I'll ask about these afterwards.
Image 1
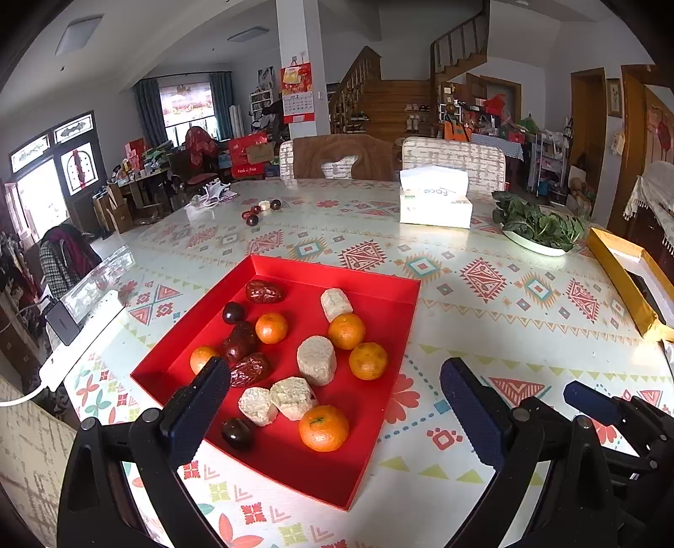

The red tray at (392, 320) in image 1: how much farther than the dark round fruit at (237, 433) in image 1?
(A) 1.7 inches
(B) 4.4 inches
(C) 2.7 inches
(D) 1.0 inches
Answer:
(B) 4.4 inches
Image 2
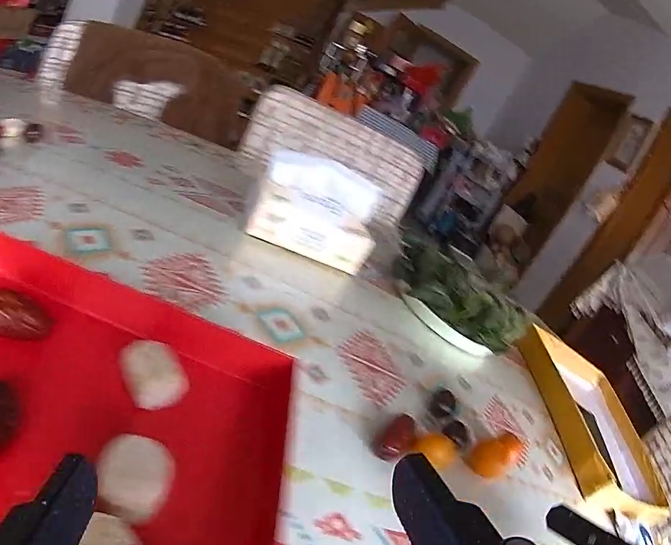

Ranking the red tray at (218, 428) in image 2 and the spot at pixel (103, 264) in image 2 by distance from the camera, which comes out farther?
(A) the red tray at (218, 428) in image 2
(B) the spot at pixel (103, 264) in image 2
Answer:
(B) the spot at pixel (103, 264) in image 2
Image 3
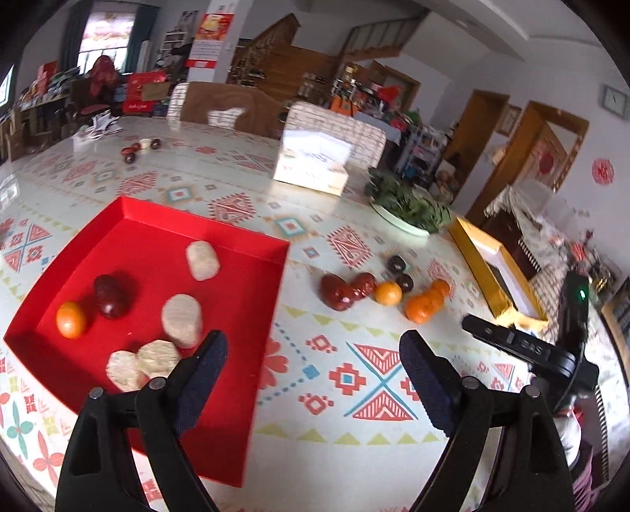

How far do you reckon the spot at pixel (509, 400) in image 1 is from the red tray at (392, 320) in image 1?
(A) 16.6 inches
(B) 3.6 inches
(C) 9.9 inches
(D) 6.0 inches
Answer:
(D) 6.0 inches
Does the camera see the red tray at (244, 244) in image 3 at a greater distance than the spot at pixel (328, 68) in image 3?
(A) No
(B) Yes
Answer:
(A) No
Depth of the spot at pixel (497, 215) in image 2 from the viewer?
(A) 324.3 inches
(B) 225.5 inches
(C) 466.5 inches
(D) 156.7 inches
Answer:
(D) 156.7 inches
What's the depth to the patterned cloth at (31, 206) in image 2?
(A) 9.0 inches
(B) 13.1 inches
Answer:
(B) 13.1 inches
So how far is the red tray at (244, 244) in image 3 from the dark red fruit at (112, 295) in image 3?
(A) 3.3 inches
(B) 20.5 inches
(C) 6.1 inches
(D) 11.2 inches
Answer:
(C) 6.1 inches
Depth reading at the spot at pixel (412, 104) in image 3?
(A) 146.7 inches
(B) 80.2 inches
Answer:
(A) 146.7 inches
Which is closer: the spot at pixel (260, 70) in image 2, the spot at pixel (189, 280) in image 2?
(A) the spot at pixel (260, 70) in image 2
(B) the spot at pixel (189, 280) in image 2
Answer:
(B) the spot at pixel (189, 280) in image 2
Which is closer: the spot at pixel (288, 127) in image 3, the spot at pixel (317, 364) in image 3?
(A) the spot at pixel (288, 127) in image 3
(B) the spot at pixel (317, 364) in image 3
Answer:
(B) the spot at pixel (317, 364) in image 3
